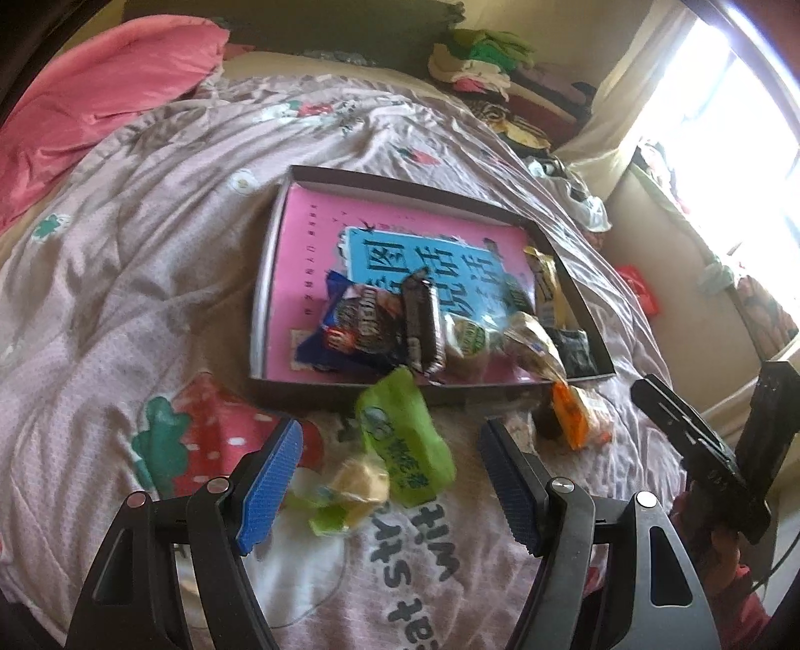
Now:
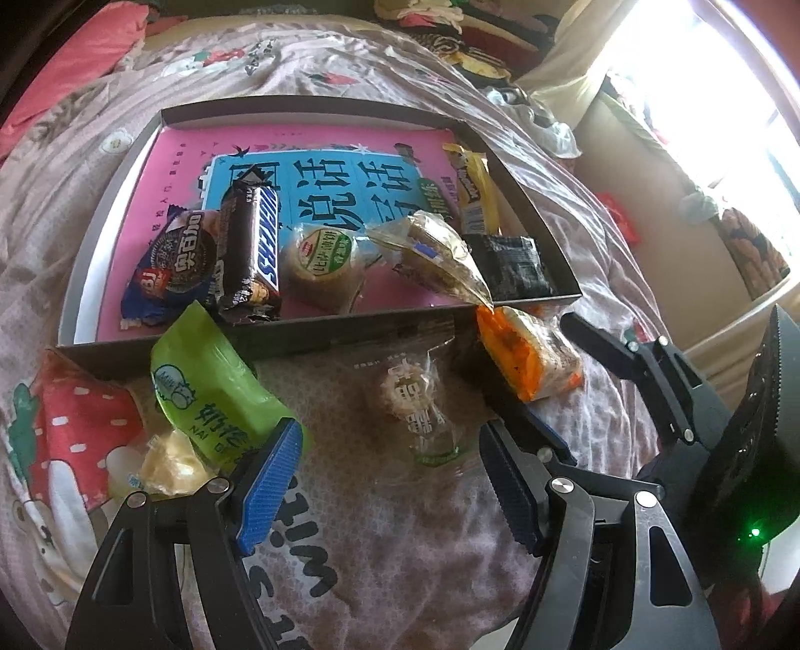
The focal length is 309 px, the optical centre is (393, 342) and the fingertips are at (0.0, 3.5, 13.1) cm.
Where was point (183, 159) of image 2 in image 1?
[317, 221]
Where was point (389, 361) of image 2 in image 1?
[504, 417]
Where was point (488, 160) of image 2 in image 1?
[555, 263]
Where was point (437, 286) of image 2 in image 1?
[532, 367]
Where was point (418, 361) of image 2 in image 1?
[522, 418]
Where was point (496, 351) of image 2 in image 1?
[561, 414]
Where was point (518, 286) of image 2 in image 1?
[576, 368]
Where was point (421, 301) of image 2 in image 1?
[514, 375]
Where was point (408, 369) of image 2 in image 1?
[516, 423]
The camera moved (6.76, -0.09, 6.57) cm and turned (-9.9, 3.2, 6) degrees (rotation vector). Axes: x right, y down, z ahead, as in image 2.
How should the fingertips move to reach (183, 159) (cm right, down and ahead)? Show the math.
Same point in image 1: (317, 221)
Lens distortion: too large to triangulate
Depth by eye ~ 16.5 cm
Right of the camera ~ -16.2 cm
Down from the camera ~ -14.1 cm
Offset = (right, down, depth) - fingertips = (-16.2, -14.1, 16.5) - (0.0, 3.5, 13.1) = (-16.2, -17.6, 3.4) cm
Between the fingers? no
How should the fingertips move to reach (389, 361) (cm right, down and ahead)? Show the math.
Same point in image 1: (504, 417)
Lens distortion: too large to triangulate
Depth by eye ~ 13.3 cm
Right of the camera = (x - centre x) * depth / focal length = (389 - 393) * 13.3 / 309 = -0.2 cm
Down from the camera = (y - centre y) * depth / focal length = (361 - 342) * 13.3 / 309 = 0.8 cm
Offset = (right, down, depth) - fingertips = (-0.2, 0.8, 13.3) - (0.0, 3.5, 13.1) = (-0.2, -2.7, 0.2) cm
Between the fingers? no
